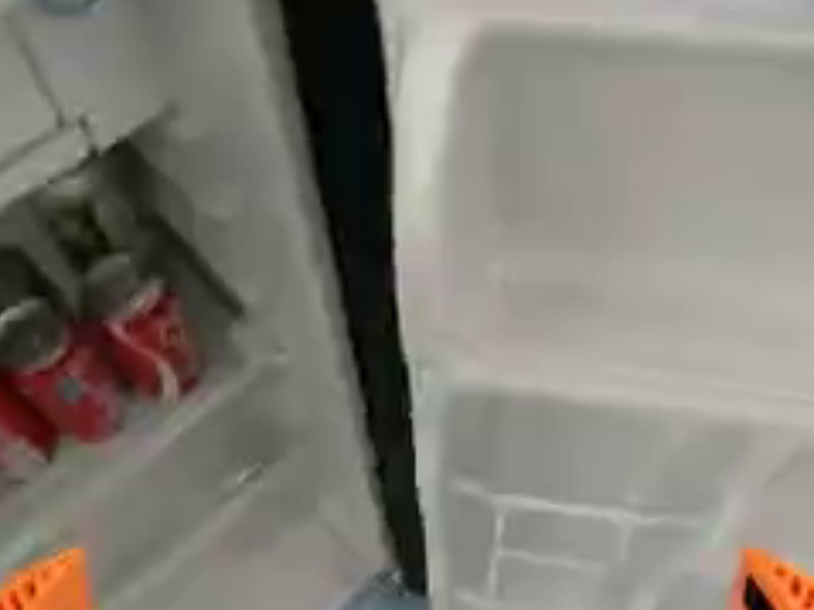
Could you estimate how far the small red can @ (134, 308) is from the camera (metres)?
0.50
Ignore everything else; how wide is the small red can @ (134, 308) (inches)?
2
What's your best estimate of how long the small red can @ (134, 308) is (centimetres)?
11
